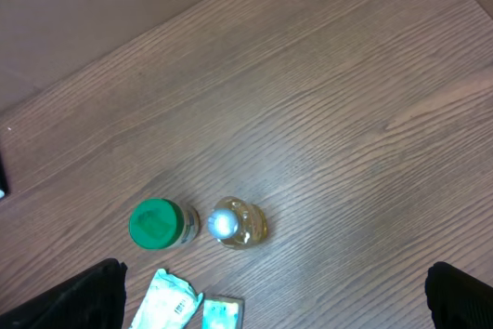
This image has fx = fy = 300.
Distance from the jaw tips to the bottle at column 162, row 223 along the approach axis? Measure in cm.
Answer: 24.8 centimetres
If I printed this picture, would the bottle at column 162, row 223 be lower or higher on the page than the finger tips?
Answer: higher
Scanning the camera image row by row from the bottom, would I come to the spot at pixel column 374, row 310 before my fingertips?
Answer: yes
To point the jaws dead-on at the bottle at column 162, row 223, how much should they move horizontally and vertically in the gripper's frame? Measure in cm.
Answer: 15.6 centimetres to the left; 15.6 centimetres down
